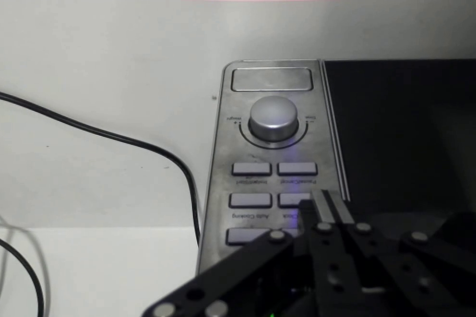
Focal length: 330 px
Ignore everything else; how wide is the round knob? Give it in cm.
2.9 cm
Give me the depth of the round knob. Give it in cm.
20.3 cm
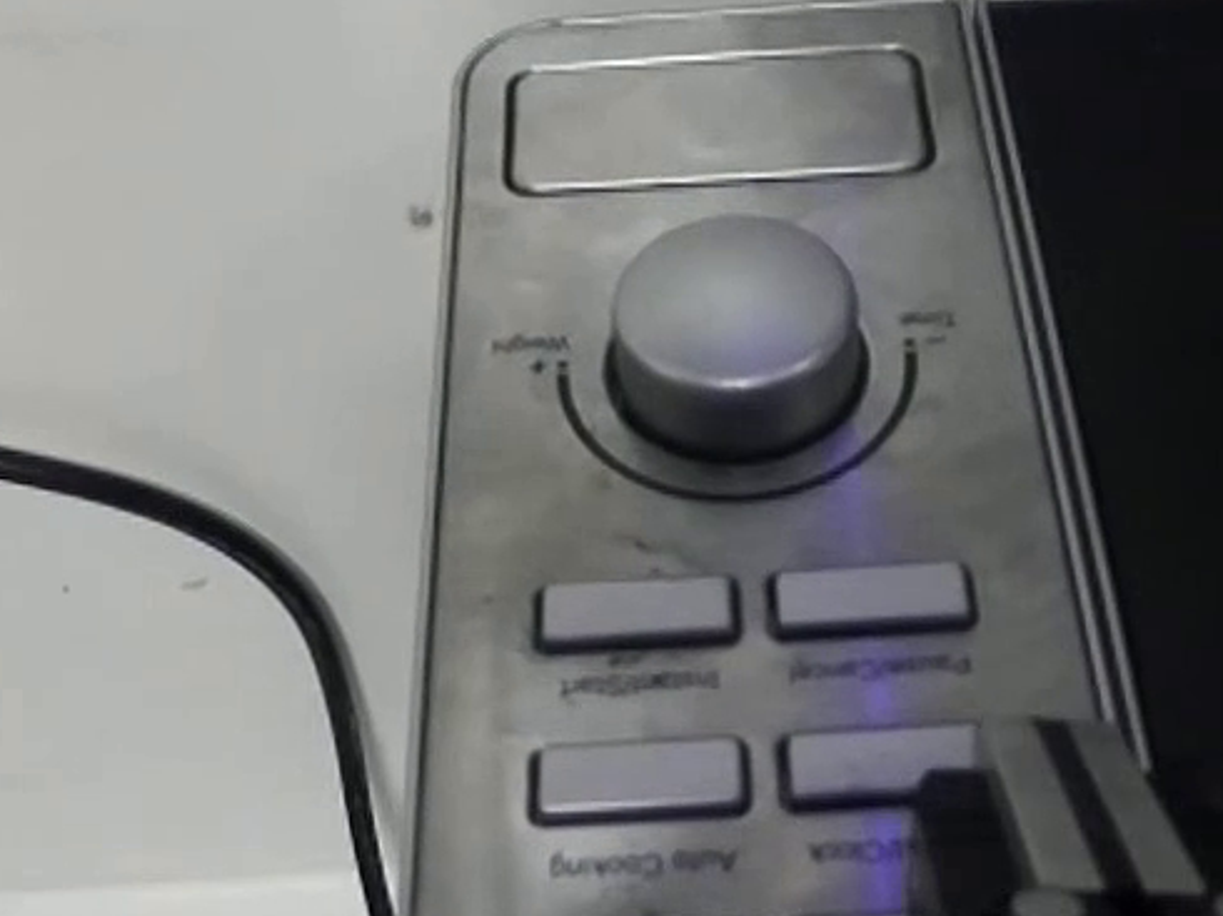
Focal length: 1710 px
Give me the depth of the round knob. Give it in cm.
20.5 cm
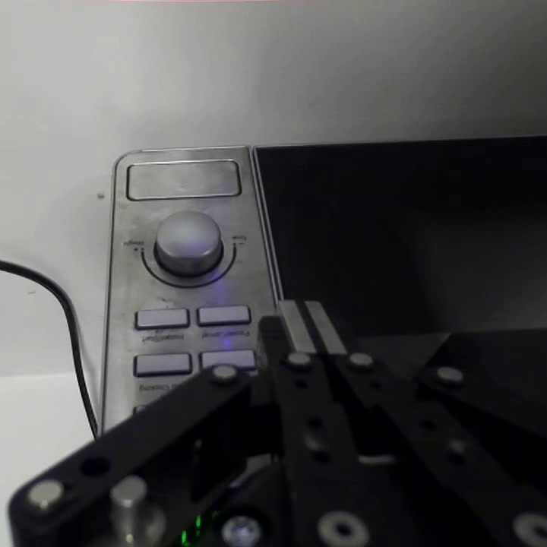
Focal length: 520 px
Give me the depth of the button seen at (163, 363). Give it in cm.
21.3 cm
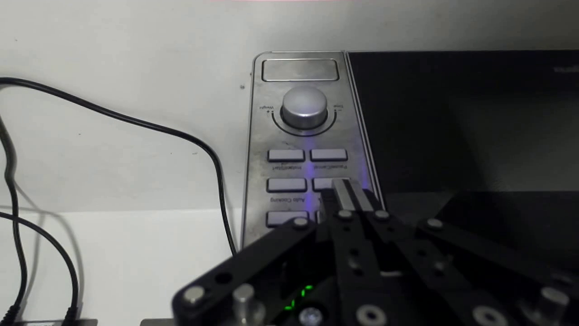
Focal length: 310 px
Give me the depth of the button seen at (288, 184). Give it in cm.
18.1 cm
